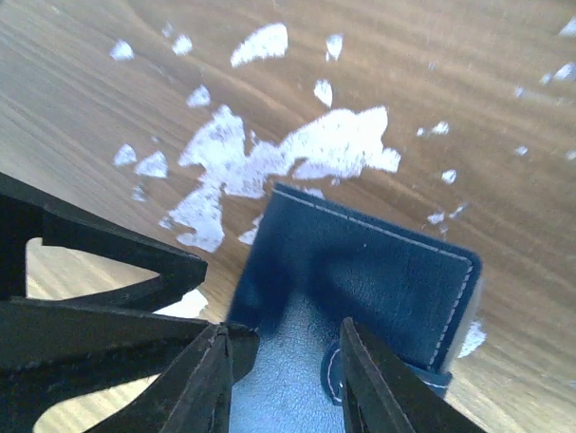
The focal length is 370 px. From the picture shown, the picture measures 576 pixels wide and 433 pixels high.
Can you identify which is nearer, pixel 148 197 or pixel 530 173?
pixel 530 173

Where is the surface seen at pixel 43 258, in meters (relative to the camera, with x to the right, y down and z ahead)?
(-0.127, 0.022, 0.190)

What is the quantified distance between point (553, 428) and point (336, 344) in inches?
3.07

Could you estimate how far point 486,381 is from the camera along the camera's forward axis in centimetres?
13.0

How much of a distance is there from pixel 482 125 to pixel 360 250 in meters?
0.064

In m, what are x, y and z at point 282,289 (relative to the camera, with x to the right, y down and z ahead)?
(-0.002, 0.026, 0.133)

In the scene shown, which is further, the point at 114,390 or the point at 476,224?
the point at 114,390

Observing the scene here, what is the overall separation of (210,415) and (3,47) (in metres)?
0.233

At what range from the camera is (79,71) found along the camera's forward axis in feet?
0.615

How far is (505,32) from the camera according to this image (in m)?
0.132

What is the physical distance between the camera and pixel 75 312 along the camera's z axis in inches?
3.04

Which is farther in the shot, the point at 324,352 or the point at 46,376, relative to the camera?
the point at 324,352

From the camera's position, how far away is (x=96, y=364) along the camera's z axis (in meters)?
0.071

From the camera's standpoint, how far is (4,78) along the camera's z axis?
0.202m

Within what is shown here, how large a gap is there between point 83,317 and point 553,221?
0.471ft

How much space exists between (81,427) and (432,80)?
223 millimetres

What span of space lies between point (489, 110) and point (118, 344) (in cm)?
13.8

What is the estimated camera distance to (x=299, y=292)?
131 mm

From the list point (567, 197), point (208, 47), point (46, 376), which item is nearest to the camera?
point (46, 376)

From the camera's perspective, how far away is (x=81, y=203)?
0.603ft

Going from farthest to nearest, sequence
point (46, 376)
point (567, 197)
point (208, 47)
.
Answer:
point (208, 47), point (567, 197), point (46, 376)

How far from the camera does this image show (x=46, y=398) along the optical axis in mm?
65

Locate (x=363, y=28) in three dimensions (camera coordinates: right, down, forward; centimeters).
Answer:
(3.0, -7.5, 14.7)
